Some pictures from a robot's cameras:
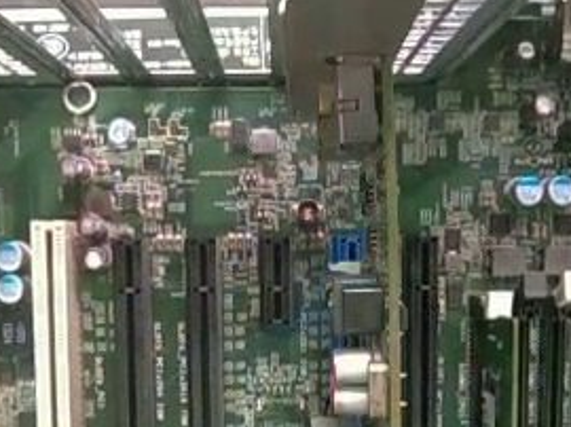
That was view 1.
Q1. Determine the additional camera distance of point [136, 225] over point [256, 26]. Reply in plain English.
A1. Point [136, 225] sits 54 mm further back.

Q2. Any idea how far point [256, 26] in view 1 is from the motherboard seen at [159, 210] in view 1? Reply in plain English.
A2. Best guess: 73 mm.

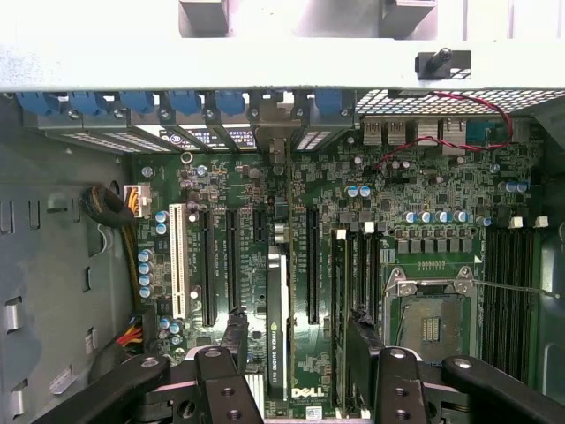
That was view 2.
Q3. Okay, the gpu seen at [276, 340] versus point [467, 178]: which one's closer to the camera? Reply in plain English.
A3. Should be the gpu seen at [276, 340].

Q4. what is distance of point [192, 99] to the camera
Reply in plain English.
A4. It's roughly 145 mm from the lens.

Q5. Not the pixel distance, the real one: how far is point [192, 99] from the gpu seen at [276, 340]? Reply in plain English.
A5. I get 140 mm.

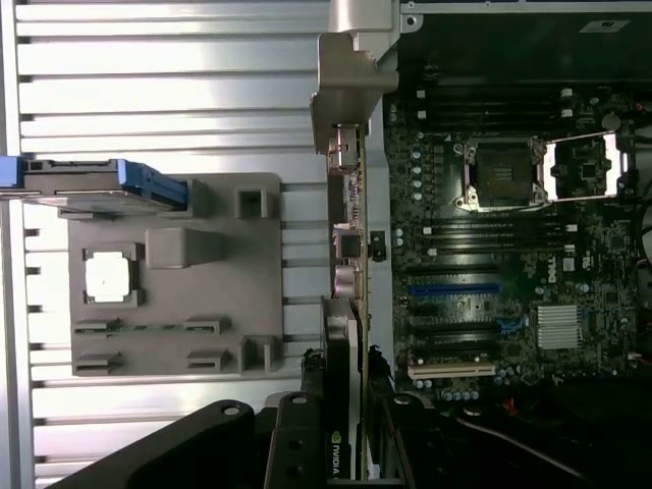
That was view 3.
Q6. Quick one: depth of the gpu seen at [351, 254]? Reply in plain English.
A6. It's 149 mm away.

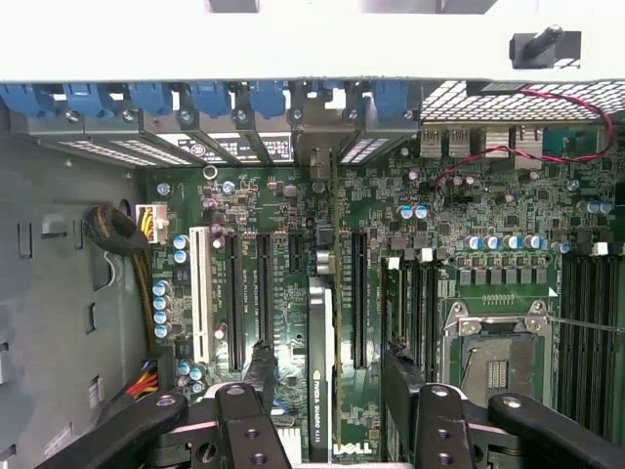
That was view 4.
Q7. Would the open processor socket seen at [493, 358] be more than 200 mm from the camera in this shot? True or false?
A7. True

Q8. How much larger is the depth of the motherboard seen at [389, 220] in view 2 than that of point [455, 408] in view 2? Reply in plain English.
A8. My estimate is 182 mm.

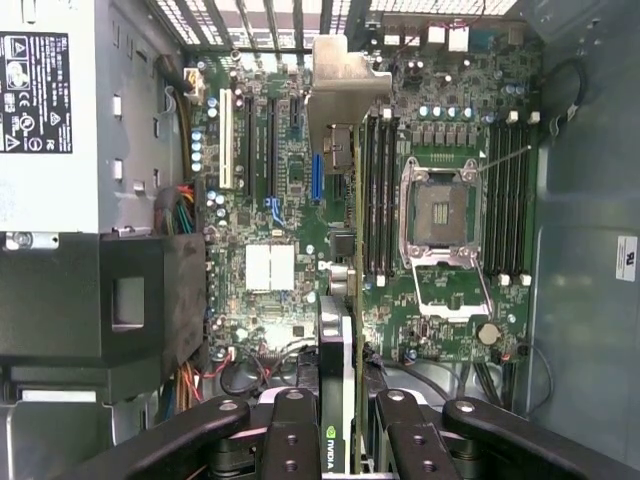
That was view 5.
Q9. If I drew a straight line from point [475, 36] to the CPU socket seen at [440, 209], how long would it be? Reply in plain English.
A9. ~156 mm

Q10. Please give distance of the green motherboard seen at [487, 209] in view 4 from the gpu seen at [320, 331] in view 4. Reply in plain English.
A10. roughly 148 mm

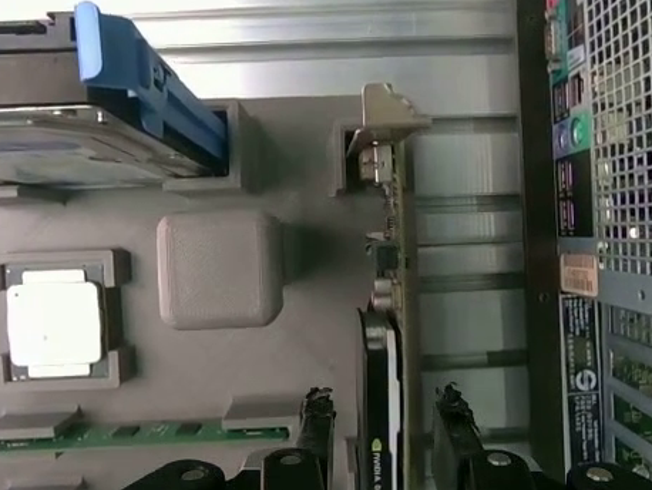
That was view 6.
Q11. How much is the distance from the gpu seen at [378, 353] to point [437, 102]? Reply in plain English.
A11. Close to 141 mm.

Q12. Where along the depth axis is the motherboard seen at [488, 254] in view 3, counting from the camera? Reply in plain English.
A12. Close to 410 mm.

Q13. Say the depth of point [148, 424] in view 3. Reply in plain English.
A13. Depth: 421 mm.

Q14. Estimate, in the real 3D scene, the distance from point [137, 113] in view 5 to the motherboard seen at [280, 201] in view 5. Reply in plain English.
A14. 140 mm

